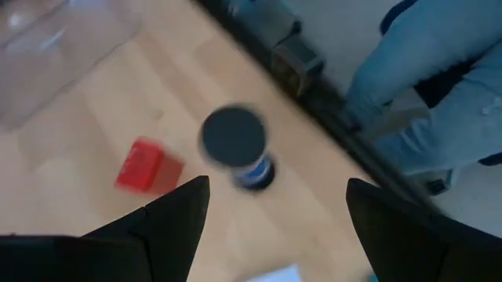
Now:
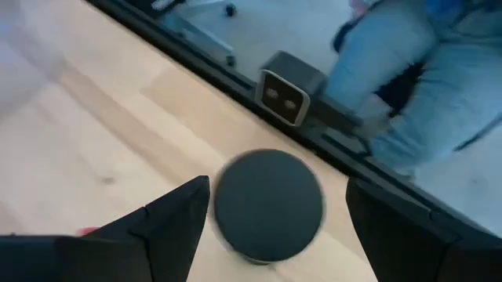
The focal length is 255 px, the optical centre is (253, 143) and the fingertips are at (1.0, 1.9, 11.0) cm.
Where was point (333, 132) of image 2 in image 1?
[331, 108]
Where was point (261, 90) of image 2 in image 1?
[275, 64]
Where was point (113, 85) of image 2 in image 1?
[171, 46]
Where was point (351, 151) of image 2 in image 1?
[343, 125]
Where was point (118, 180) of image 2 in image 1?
[164, 117]
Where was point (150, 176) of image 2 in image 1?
[184, 117]
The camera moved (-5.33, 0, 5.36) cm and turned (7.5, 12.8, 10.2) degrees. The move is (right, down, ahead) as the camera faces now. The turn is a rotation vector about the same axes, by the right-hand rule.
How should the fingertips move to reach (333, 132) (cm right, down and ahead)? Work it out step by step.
In image 1: (331, 108)
Lens distortion: small
With the camera's turn undone = (331, 108) rotated by (-7.5, -12.8, -10.2) degrees = (267, 135)
Shift in x = 267 - 333 = -66 px
Pixels from centre = 267 - 253 = 14 px
Depth = (focal length * move right - pixels from centre * move ahead) / shift = (255 * (-5.33) - 14 * 5.36) / (-66) = (-1359.15 - 75.04) / (-66) = -1434.19 / (-66) = 21.7 cm
Right of the camera = (x - centre x) * depth / focal length = (333 - 253) * 21.7 / 255 = 6.8 cm
Down from the camera = (y - centre y) * depth / focal length = (132 - 143) * 21.7 / 255 = -0.9 cm
Offset = (right, down, depth) - fingertips = (6.8, -0.9, 21.7) - (1.0, 1.9, 11.0) = (5.8, -2.8, 10.7) cm
Between the fingers? no
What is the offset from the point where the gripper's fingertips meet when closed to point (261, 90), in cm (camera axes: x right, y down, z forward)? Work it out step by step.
In image 1: (275, 64)
Lens distortion: small
With the camera's turn undone = (275, 64) rotated by (-7.5, -12.8, -10.2) degrees = (207, 101)
Shift in x = 207 - 261 = -54 px
Pixels from centre = 207 - 253 = -46 px
Depth = (focal length * move right - pixels from centre * move ahead) / shift = (255 * (-5.33) - (-46) * 5.36) / (-54) = (-1359.15 - (-246.56)) / (-54) = -1112.59 / (-54) = 20.6 cm
Right of the camera = (x - centre x) * depth / focal length = (261 - 253) * 20.6 / 255 = 0.6 cm
Down from the camera = (y - centre y) * depth / focal length = (90 - 143) * 20.6 / 255 = -4.3 cm
Offset = (right, down, depth) - fingertips = (0.6, -4.3, 20.6) - (1.0, 1.9, 11.0) = (-0.4, -6.2, 9.6) cm
Between the fingers? no
